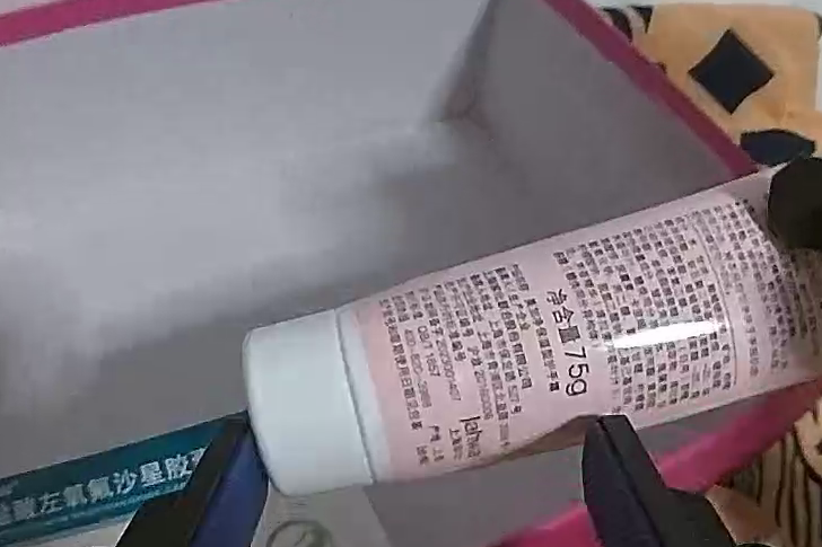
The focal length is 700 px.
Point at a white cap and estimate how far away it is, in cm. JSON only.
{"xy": [296, 367], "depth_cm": 11.4}
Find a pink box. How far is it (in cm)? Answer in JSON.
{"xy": [70, 204], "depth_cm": 30.2}
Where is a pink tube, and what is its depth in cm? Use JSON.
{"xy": [672, 311], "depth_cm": 12.1}
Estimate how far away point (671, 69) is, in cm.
42.1
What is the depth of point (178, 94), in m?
0.293
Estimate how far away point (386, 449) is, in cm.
11.3
